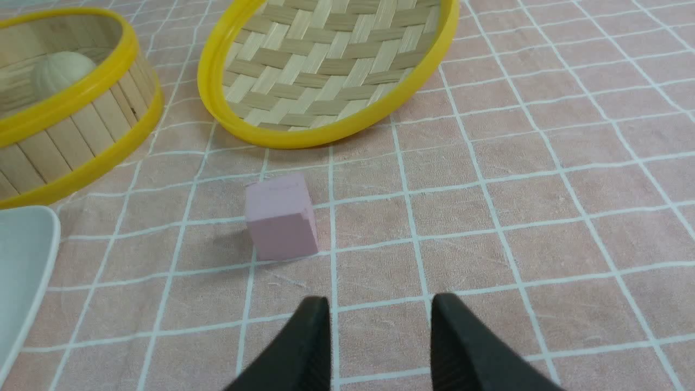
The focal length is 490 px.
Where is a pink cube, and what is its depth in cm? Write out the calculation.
Position in the image: (280, 216)
Endpoints: (271, 178), (288, 259)
Span in pixels = sqrt((288 - 271)^2 + (259 - 178)^2) = 83 px
Physical span ≈ 4.8 cm
Distance = focal length * physical span / span in pixels = 490 * 4.8 / 83 = 28.3 cm
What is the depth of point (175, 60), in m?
0.503
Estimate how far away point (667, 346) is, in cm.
21.8
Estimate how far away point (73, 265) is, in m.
0.310
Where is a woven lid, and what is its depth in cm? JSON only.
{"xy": [326, 65], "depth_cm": 41.2}
